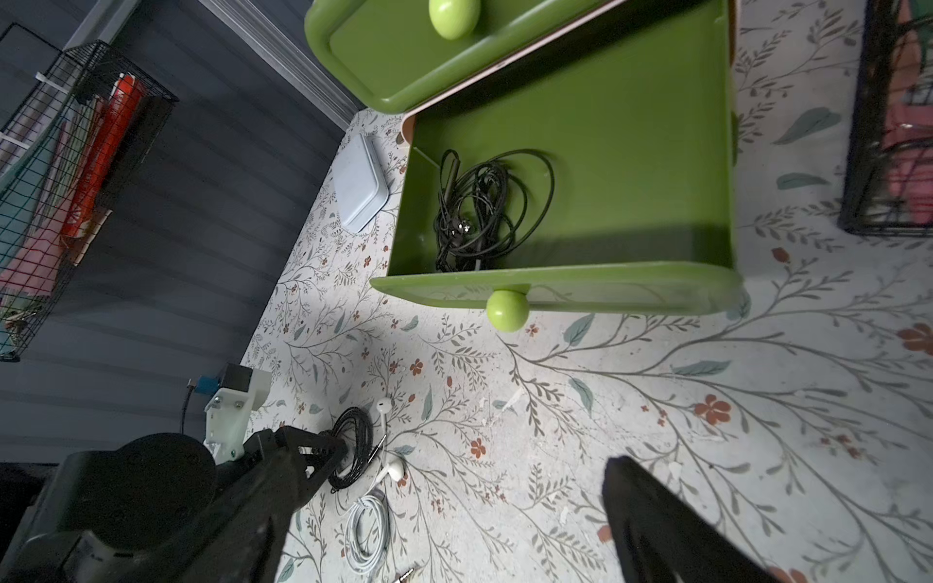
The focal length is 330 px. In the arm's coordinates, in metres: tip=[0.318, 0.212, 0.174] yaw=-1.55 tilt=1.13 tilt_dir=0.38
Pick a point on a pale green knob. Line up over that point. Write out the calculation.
Pale green knob: at (507, 306)
Going straight down, the gripper lands at: (609, 487)
Offset right in the image ~ -0.006 m
Offset up in the image ~ 0.076 m
Image right, in the arm's axes = (cos(yaw), sin(yaw)) = (cos(-1.55), sin(-1.55)) = (0.021, -1.000)
Image up, in the arm's axes = (-sin(yaw), cos(yaw)) = (1.000, 0.021)
Move = offset right * image right + offset up * image up = -0.006 * (0.021, -1.000) + 0.076 * (1.000, 0.021) = (0.076, 0.008) m
Target = tip + move = (0.318, 0.212) + (0.076, 0.008) = (0.394, 0.220) m
Distance to move = sqrt(0.076**2 + 0.008**2) = 0.076 m
Lined up before the move (within 0.02 m)? 0.076 >= 0.02, so no
